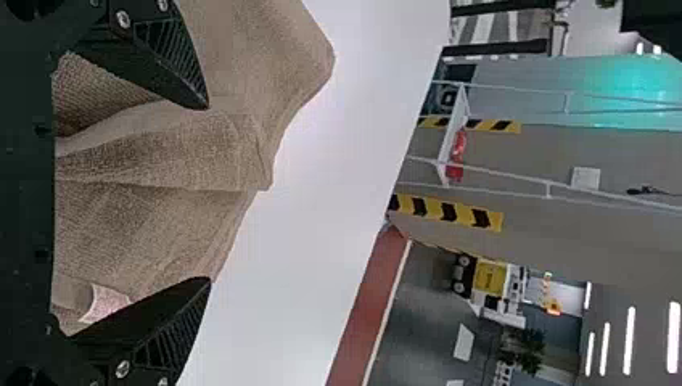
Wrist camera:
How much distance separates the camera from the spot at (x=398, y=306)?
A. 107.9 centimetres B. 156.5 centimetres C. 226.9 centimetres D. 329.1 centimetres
D. 329.1 centimetres
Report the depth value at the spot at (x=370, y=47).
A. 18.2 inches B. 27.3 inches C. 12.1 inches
A. 18.2 inches
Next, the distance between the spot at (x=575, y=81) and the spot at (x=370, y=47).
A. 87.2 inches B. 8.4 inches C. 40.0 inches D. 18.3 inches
A. 87.2 inches
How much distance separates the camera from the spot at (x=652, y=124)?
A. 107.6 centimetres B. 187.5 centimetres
B. 187.5 centimetres
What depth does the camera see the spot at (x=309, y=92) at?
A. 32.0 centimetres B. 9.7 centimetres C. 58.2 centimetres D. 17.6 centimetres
A. 32.0 centimetres
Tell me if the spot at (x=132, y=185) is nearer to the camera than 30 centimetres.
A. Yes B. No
A. Yes
